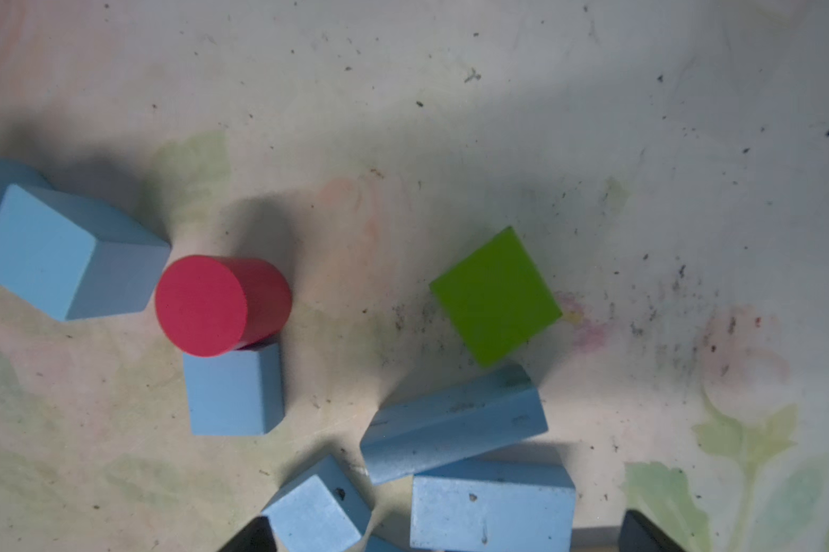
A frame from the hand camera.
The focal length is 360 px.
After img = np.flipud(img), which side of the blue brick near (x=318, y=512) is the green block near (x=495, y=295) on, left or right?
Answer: Right
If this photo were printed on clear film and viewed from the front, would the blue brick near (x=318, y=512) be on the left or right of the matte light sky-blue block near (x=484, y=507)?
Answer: Left
